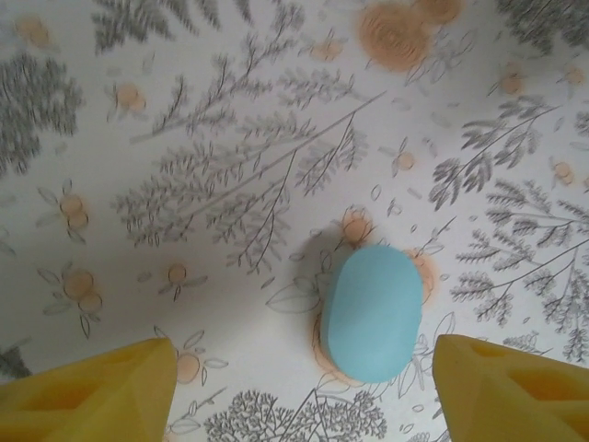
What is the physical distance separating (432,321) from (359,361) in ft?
0.18

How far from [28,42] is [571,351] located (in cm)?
32.4

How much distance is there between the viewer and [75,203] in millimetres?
167

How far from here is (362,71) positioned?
0.20 m

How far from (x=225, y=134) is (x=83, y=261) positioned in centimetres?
9.1

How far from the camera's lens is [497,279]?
0.19 m

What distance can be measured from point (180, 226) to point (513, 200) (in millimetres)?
183

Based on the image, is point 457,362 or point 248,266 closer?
point 457,362

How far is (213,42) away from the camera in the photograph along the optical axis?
0.635 ft

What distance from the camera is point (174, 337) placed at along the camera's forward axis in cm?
16.3

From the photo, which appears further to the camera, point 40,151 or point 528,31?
point 528,31

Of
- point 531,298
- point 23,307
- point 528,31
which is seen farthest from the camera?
point 528,31

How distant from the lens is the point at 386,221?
18.9 cm

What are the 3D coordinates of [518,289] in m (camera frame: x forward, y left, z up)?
(0.193, -0.120, -0.037)

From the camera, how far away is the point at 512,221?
0.20 metres

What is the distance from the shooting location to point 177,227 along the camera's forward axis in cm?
17.2

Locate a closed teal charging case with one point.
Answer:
[373,314]

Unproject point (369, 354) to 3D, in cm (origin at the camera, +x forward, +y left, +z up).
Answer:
(14.8, -3.0, -5.5)
